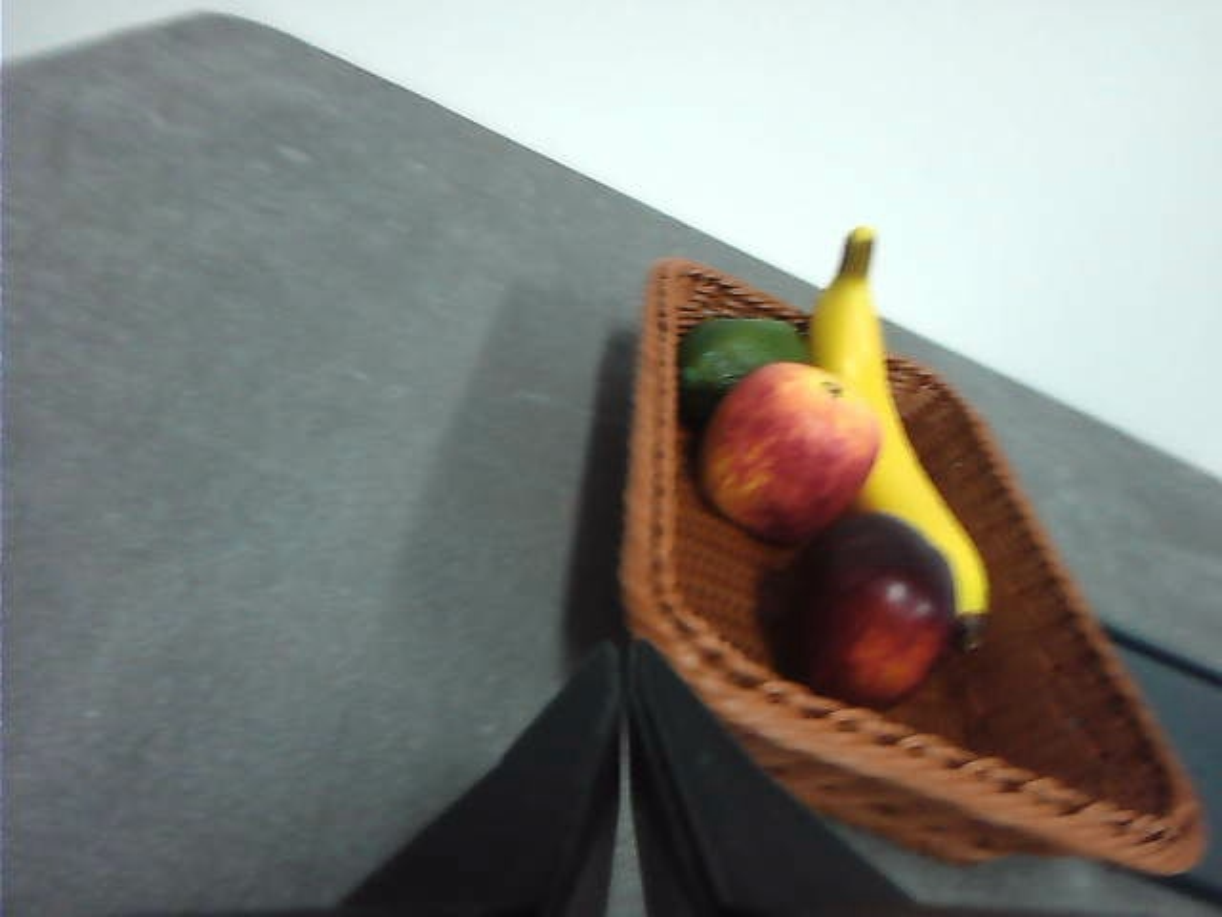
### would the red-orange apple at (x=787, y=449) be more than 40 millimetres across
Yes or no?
yes

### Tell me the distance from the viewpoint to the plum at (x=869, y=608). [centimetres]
approximately 28.1 centimetres

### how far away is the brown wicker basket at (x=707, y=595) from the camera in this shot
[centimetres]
approximately 32.7 centimetres

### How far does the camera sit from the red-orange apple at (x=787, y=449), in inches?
approximately 13.3 inches

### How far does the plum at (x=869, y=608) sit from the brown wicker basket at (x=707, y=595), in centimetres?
approximately 6.6 centimetres

